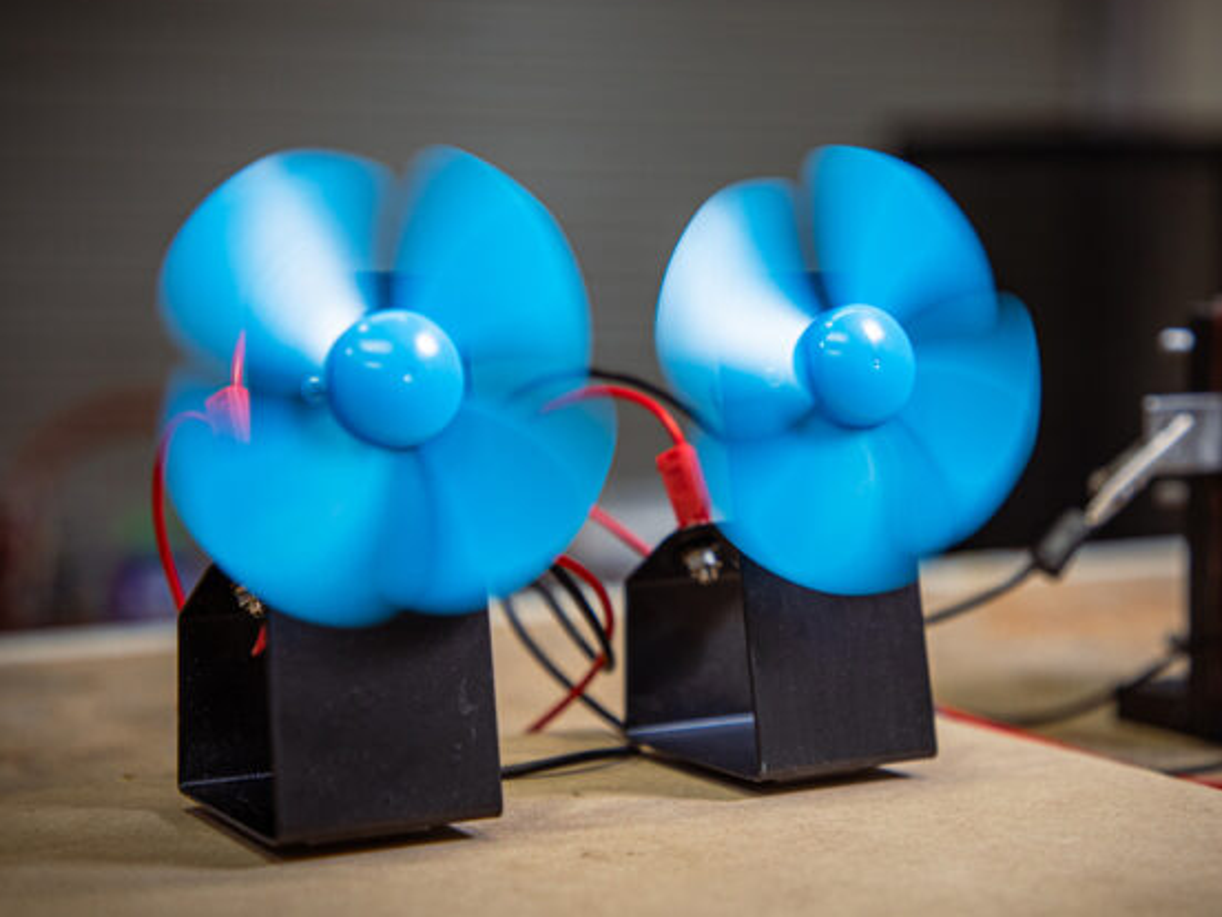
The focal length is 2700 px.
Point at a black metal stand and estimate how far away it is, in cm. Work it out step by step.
Location: (335, 723)
Edges: (180, 701), (496, 745)
Size in the image = √((496 - 180)² + (745 - 701)²) = 319 px
Physical size ≈ 5.3 cm
Distance from the camera = focal length × physical size / size in the image = 2700 × 5.3 / 319 = 44.9 cm
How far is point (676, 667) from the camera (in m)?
0.531
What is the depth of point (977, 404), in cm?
49.1
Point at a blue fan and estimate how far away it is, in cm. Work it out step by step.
Location: (381, 386)
Edges: (328, 151), (435, 612)
Size in the image = √((435 - 328)² + (612 - 151)²) = 473 px
Physical size ≈ 7.7 cm
Distance from the camera = focal length × physical size / size in the image = 2700 × 7.7 / 473 = 44.0 cm
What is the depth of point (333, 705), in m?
0.445
